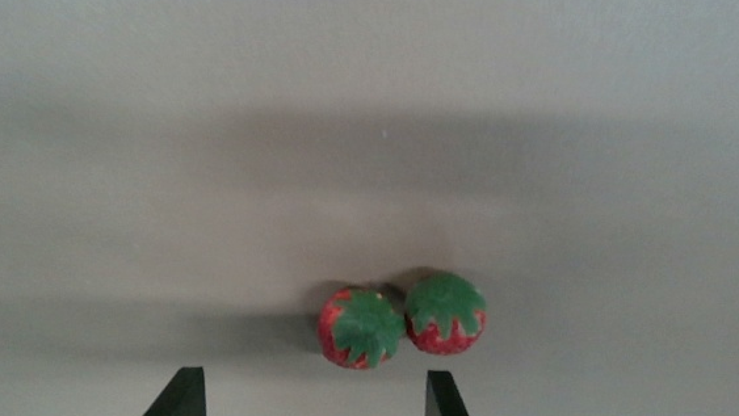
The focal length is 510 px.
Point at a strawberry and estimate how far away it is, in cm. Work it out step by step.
Location: (358, 327)
Endpoints: (318, 328), (403, 328)
Apparent size = 403 − 318 = 85 px
True size ≈ 3.2 cm
Distance = focal length × true size / apparent size = 510 × 3.2 / 85 = 19.2 cm
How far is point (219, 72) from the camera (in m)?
0.17
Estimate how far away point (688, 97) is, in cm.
18.8
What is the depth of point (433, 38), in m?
0.17
